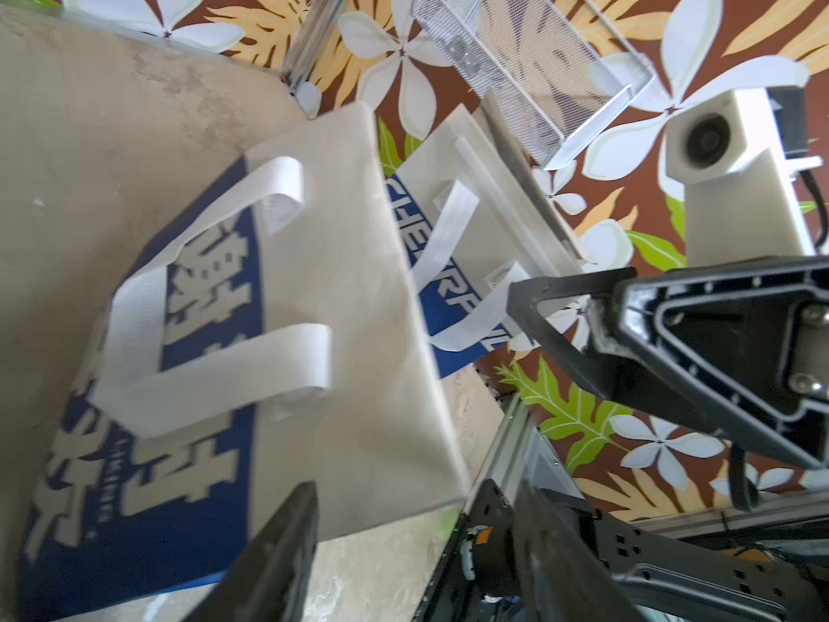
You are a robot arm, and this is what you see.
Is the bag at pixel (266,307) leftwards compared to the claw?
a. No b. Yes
b. Yes
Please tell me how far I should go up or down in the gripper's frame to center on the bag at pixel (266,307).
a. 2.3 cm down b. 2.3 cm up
b. 2.3 cm up
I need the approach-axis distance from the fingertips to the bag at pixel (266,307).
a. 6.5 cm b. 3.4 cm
a. 6.5 cm
